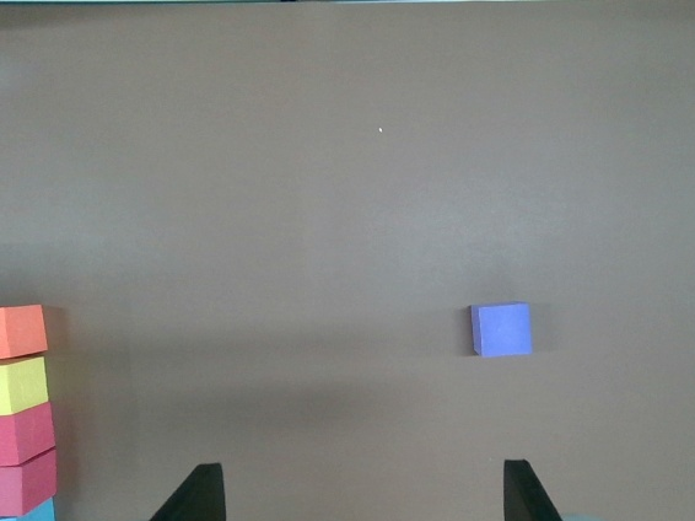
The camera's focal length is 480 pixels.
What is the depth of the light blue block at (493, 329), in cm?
56.4
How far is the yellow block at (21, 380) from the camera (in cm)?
59.8
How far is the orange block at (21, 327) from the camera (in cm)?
58.8
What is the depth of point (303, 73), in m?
0.605
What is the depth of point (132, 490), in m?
0.626
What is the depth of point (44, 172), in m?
0.607
